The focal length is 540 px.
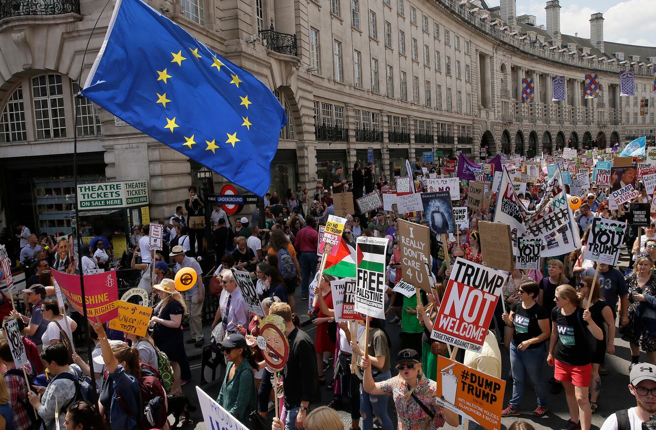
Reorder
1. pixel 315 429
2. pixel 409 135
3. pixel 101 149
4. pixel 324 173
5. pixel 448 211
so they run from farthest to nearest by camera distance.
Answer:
pixel 409 135
pixel 324 173
pixel 101 149
pixel 448 211
pixel 315 429

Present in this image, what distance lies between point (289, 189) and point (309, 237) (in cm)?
1031

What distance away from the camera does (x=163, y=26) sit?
5.91m

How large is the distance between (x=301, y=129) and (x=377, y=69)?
15.0 meters

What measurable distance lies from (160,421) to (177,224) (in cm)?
950

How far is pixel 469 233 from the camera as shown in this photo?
11541 millimetres

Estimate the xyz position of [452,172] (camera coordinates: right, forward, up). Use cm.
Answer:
(657, 2850, 227)

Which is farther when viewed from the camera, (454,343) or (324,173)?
(324,173)

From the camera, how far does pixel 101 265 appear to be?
479 inches

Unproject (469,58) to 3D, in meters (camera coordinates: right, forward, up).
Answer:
(16.04, 61.05, 17.69)

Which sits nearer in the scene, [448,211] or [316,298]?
[316,298]

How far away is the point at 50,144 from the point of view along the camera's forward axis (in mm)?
17917

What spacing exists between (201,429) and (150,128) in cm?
363

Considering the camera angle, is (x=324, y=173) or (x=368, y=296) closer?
(x=368, y=296)

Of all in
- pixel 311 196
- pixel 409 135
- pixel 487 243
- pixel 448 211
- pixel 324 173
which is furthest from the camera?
pixel 409 135

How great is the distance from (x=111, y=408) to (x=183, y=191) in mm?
13171

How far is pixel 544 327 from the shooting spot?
240 inches

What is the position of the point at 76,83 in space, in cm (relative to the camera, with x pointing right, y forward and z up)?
(-777, 1684, 409)

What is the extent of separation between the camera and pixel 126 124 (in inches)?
646

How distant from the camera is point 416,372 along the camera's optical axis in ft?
14.3

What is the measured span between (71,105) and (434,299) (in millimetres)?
15263

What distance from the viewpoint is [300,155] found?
26106mm

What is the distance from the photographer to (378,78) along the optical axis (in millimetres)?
38863
